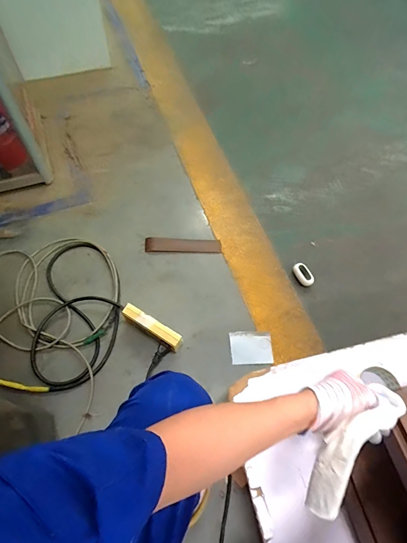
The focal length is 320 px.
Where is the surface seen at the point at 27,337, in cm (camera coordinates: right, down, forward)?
(-51.0, 19.1, 93.7)

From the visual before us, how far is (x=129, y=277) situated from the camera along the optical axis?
3.201 ft

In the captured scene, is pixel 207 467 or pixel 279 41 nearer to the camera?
pixel 207 467

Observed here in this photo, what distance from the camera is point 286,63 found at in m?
1.597

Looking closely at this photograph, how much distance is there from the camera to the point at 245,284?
3.225 feet

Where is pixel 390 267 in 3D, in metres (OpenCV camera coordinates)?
(0.591, -0.013, 1.022)

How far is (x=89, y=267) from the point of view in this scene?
3.289 feet

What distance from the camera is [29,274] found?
1.009 metres

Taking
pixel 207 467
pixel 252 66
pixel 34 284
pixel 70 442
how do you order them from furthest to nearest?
1. pixel 252 66
2. pixel 34 284
3. pixel 207 467
4. pixel 70 442

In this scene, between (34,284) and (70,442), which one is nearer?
(70,442)

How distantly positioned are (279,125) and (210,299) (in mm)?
935

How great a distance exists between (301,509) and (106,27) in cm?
179.3

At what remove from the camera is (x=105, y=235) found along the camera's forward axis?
114.6cm

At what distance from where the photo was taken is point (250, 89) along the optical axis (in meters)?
1.487

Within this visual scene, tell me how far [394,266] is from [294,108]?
895mm

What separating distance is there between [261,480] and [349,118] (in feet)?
4.905

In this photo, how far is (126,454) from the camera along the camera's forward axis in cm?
28.2

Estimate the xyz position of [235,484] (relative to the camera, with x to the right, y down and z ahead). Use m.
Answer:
(0.073, 0.482, 0.732)

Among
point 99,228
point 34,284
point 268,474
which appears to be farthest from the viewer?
point 99,228

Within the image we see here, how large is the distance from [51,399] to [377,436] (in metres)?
0.753

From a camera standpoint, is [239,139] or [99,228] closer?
[99,228]

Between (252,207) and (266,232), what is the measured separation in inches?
4.29

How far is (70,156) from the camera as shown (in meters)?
1.243
